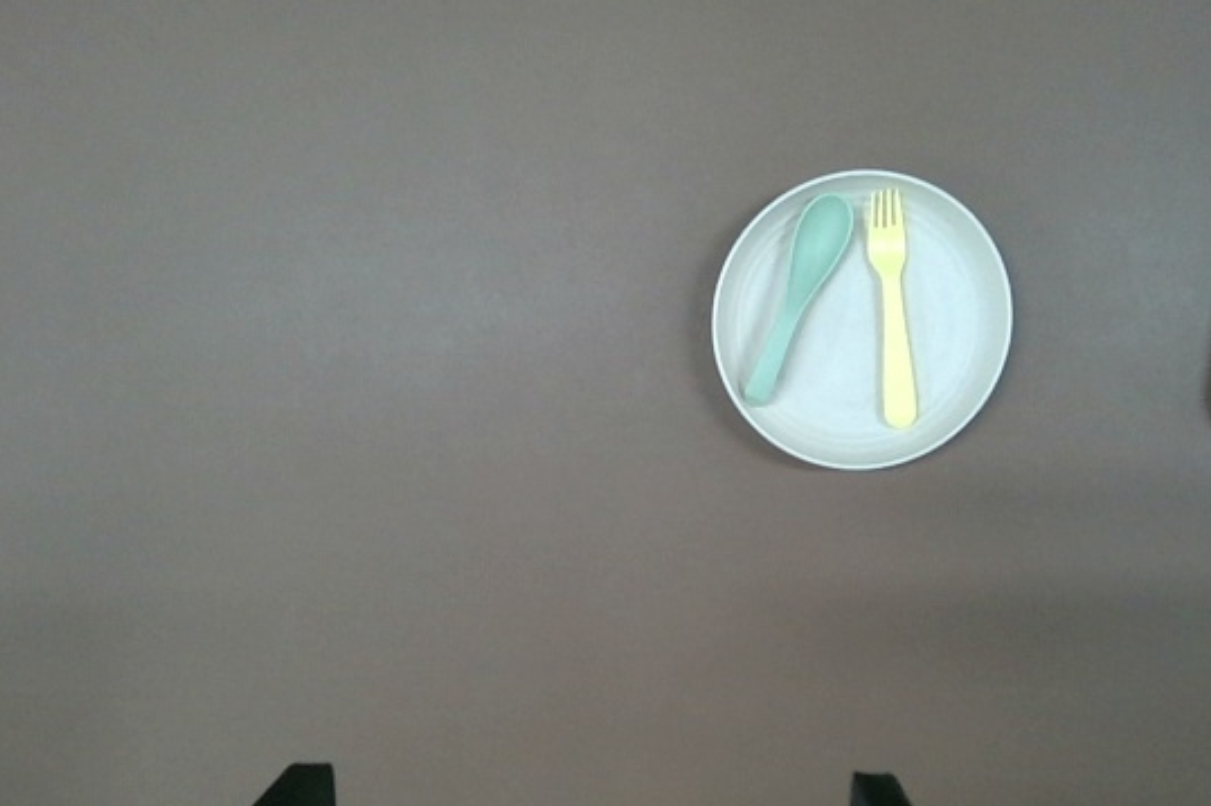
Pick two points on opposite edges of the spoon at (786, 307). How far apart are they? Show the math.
Real size ≈ 14.1 cm
Opposite edges: (748, 385), (840, 197)
Apparent size = √((840 - 748)² + (385 - 197)²) = 209 px
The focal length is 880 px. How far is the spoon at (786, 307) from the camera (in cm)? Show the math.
Depth = focal length × real size / apparent size = 880 × 14.1 / 209 = 59.4 cm
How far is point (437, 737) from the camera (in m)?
0.673
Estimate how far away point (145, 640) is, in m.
0.684
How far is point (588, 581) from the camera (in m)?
0.648
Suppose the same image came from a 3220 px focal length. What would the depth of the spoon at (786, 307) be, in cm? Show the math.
Depth = focal length × real size / apparent size = 3220 × 14.1 / 209 = 217.2 cm
